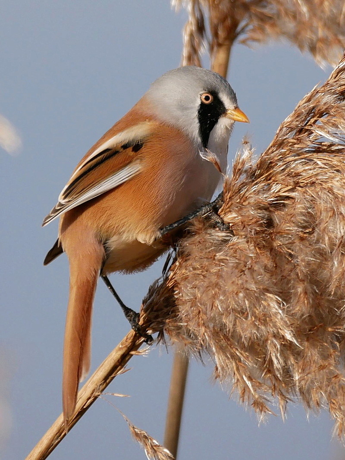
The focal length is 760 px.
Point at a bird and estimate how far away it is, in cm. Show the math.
Location: (139, 192)
Opposite edges: (64, 424), (208, 71)
Size in pixels = √((208 − 64)² + (424 − 71)²) = 381 px
True size ≈ 13.8 cm
Distance = focal length × true size / size in pixels = 760 × 13.8 / 381 = 27.5 cm
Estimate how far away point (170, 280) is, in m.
0.245
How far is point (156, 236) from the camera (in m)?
0.269
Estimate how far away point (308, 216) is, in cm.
23.0
